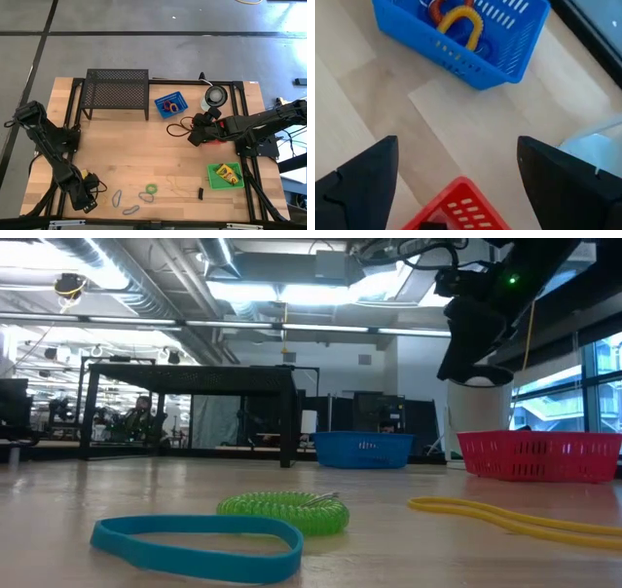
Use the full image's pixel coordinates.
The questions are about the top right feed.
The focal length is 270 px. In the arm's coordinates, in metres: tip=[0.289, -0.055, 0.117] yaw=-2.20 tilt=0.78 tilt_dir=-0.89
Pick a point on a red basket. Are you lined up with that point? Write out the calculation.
Red basket: pixel (454, 220)
Going straight down, the gripper lands at: (408, 182)
Offset right in the picture ~ 0.039 m
Offset up in the picture ~ -0.030 m
Picture right, in the arm's axes = (cos(yaw), sin(yaw)) = (cos(-2.20), sin(-2.20)) = (-0.589, -0.808)
Picture up, in the arm's axes = (-sin(yaw), cos(yaw)) = (0.808, -0.589)
Move = offset right * picture right + offset up * picture up = 0.039 * (-0.589, -0.808) + (-0.030) * (0.808, -0.589) = (-0.047, -0.014) m
New position = tip + move = (0.289, -0.055) + (-0.047, -0.014) = (0.242, -0.069) m
Distance to move = sqrt((-0.047)**2 + (-0.014)**2) = 0.049 m
Lined up (within 0.02 m)? 0.049 >= 0.02, so no
